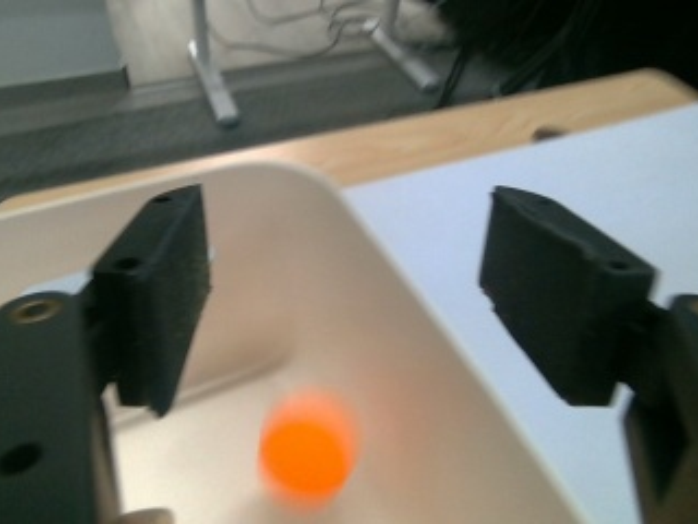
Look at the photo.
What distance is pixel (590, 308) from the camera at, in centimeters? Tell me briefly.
8.3 centimeters, roughly.
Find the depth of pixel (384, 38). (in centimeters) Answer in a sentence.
That's 200.9 centimeters.
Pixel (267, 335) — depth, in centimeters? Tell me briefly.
About 27.2 centimeters from the camera.
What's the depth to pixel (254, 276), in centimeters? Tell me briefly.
23.5 centimeters from the camera.
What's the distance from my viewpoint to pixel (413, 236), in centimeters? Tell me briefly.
Approximately 37.9 centimeters.
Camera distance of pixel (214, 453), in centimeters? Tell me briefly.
Looks like 25.3 centimeters.
